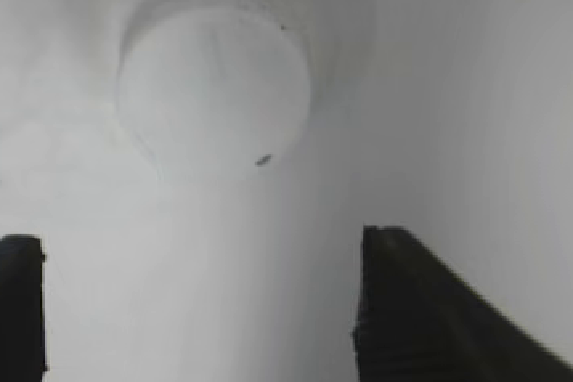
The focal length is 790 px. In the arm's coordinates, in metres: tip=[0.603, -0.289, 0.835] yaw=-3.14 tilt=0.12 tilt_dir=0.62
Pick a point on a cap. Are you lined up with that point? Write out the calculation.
Cap: pixel (212, 82)
Where the gripper would land: (221, 134)
Gap right in the picture ≈ -0.002 m
Gap up in the picture ≈ 0.012 m
Picture right, in the arm's axes = (cos(yaw), sin(yaw)) = (cos(-3.14), sin(-3.14)) = (-1.000, -0.002)
Picture up, in the arm's axes = (-sin(yaw), cos(yaw)) = (0.002, -1.000)
Move = gap right × picture right + gap up × picture up = -0.002 × (-1.000, -0.002) + 0.012 × (0.002, -1.000) = (0.002, -0.012) m
New position = tip + move = (0.603, -0.289) + (0.002, -0.012) = (0.605, -0.301) m
Length of the move = √(0.002² + (-0.012)²) = 0.012 m
Lined up (within 0.02 m)? 0.012 < 0.02, so yes
